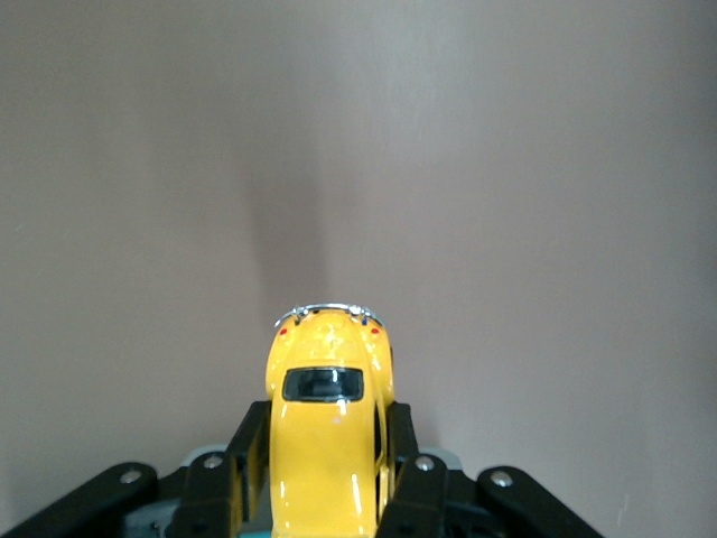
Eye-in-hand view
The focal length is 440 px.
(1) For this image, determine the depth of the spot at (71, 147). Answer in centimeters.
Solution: 31.9 centimeters
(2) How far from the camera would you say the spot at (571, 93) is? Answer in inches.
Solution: 12.4 inches
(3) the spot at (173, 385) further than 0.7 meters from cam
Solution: Nope
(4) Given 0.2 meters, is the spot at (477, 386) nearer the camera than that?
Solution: Nope
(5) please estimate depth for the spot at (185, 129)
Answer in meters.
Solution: 0.318 meters
